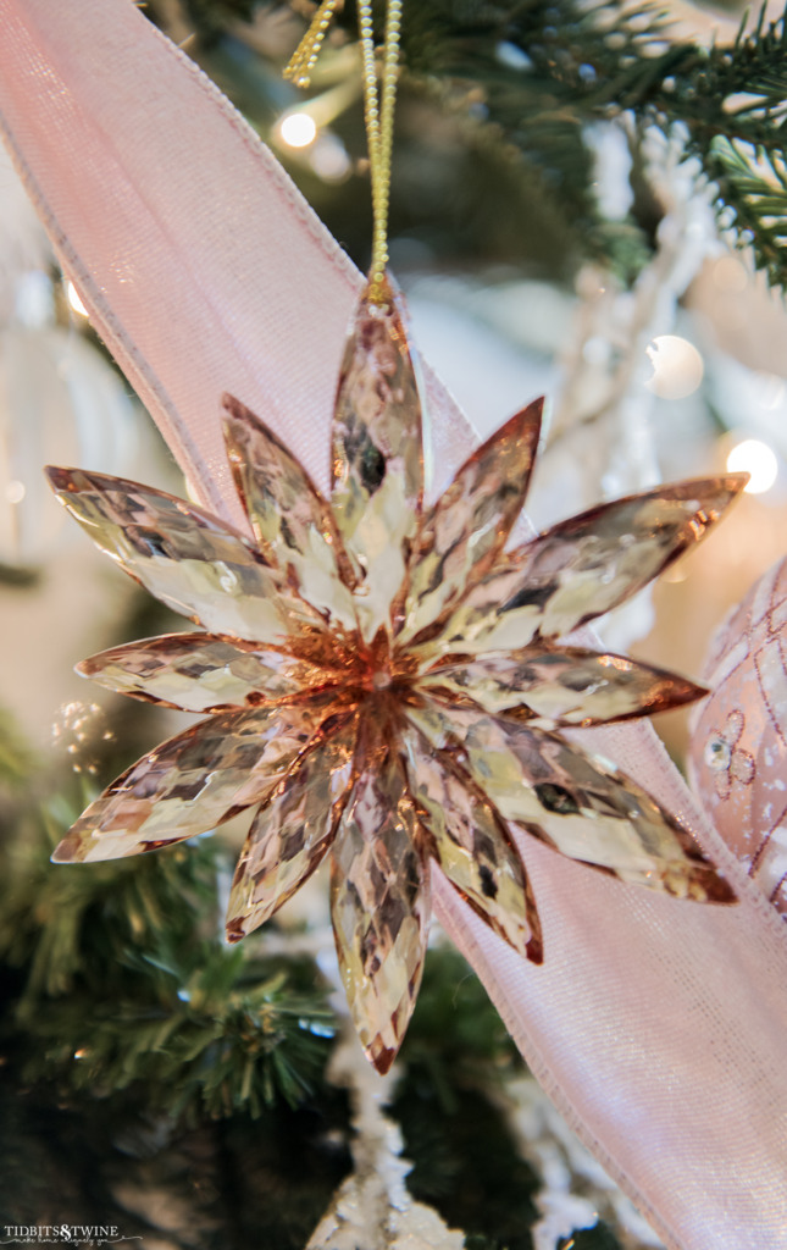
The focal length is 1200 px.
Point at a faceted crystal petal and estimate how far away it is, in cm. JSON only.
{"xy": [376, 455], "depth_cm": 17.8}
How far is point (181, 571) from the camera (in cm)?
17.8
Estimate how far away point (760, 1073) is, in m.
0.19
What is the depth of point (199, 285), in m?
0.21
